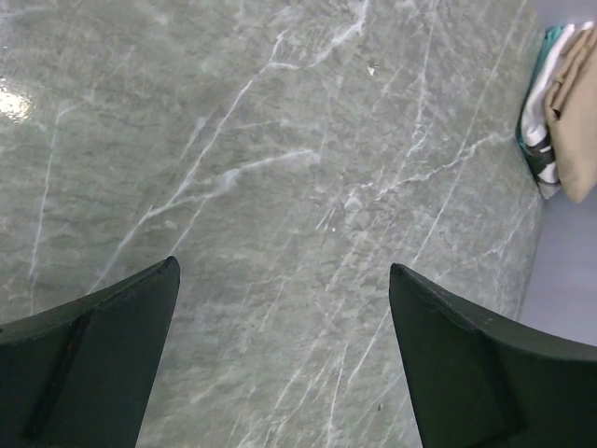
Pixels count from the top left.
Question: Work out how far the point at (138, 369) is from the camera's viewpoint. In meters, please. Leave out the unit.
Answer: 0.11

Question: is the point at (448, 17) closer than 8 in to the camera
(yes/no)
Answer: No

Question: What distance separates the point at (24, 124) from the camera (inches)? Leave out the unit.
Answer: 8

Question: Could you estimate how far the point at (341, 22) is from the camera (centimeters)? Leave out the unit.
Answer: 32

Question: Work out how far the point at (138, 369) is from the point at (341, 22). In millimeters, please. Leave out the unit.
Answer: 318

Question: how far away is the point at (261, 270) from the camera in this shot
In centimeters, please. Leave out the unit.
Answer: 30

